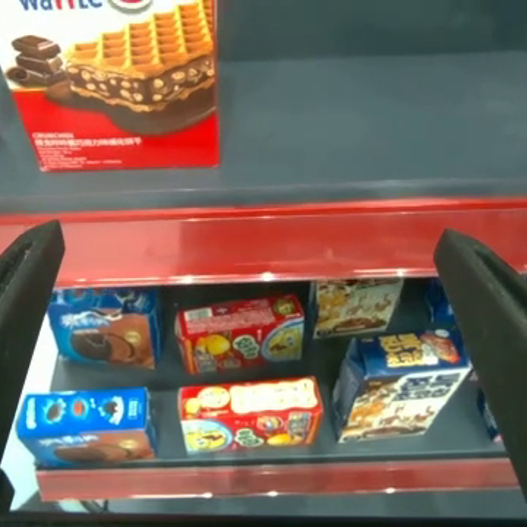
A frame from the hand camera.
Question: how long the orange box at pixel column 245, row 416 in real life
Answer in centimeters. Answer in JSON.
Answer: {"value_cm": 14.6}

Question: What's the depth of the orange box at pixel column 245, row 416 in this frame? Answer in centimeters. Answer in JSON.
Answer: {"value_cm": 48.9}

